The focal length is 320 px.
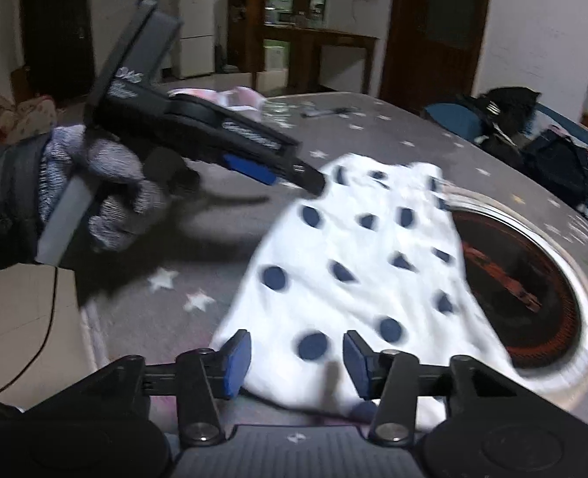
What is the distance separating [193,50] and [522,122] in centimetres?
406.9

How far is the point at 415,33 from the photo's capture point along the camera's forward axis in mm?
2149

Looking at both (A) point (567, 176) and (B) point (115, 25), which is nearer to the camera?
(A) point (567, 176)

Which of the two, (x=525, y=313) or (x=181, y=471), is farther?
(x=525, y=313)

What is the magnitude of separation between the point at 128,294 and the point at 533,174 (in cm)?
164.0

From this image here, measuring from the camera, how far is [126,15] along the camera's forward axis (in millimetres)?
3278

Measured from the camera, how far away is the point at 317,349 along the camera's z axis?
0.621 feet

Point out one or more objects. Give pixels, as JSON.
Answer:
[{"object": "garment", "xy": [362, 271]}]

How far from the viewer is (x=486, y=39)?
157.9 cm

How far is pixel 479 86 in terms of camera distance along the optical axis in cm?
179.2

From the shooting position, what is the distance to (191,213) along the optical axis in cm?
32.6

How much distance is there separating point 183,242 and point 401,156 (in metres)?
0.358

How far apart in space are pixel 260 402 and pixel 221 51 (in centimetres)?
527.1

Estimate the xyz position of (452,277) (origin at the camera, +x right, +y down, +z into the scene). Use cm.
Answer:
(13.2, 3.0, 24.4)

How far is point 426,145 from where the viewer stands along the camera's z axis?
53.8 centimetres

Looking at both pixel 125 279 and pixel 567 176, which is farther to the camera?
pixel 567 176

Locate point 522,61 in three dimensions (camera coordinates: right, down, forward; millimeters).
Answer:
(1451, -1168, 1441)

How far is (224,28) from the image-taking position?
13.560 ft
